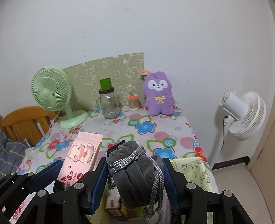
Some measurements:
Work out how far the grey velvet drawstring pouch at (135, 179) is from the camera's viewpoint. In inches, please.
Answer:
3.5 in or so.
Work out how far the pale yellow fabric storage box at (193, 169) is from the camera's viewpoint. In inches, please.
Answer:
8.7 in or so.
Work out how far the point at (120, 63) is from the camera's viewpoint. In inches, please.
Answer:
24.8 in or so.
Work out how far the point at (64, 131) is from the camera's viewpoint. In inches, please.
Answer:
21.9 in or so.
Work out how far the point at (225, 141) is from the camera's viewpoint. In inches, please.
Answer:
33.3 in or so.
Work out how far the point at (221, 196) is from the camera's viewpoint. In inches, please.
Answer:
2.2 in or so.
